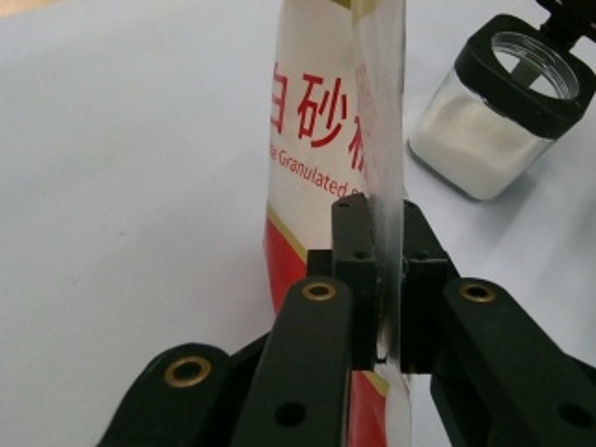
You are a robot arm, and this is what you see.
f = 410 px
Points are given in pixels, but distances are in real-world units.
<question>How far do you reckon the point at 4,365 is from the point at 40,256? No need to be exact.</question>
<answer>5 centimeters.</answer>
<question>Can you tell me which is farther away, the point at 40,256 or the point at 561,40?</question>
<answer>The point at 561,40.</answer>
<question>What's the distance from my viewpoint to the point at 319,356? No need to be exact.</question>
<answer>6 centimeters.</answer>
